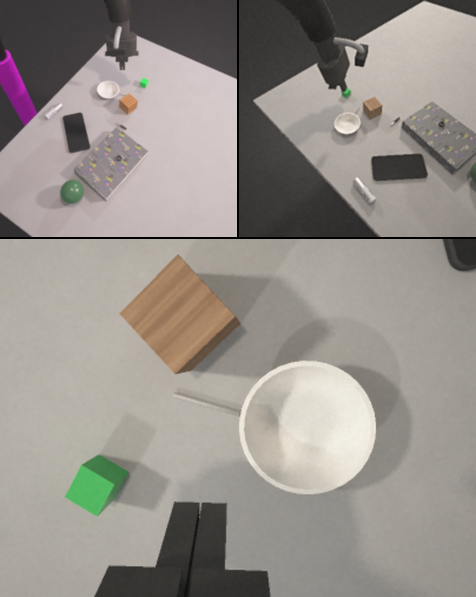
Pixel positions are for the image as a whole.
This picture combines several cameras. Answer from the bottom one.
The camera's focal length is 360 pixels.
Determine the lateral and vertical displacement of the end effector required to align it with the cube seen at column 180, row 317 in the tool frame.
0.7 inches left; 2.6 inches up.
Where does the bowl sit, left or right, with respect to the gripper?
Right.
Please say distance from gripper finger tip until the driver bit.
4.6 inches.
